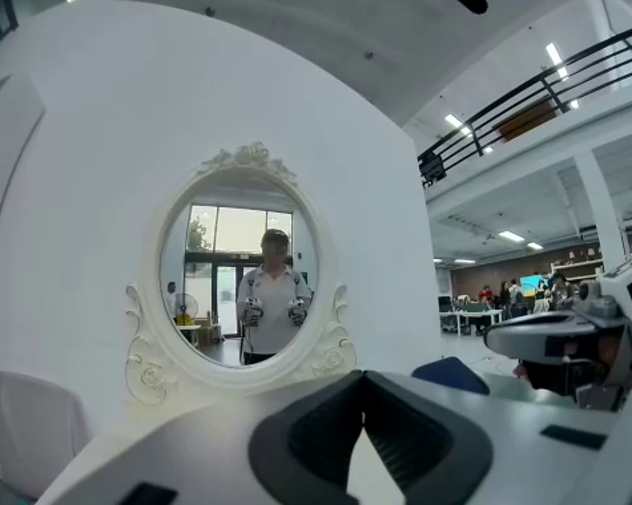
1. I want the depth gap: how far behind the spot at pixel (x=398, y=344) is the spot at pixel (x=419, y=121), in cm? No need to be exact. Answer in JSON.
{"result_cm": 338}
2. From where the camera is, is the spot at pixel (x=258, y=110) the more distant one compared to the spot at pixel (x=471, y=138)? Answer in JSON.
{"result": false}
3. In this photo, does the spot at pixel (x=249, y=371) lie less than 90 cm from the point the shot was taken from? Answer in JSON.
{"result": true}
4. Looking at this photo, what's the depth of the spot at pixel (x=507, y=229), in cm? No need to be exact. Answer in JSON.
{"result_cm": 346}
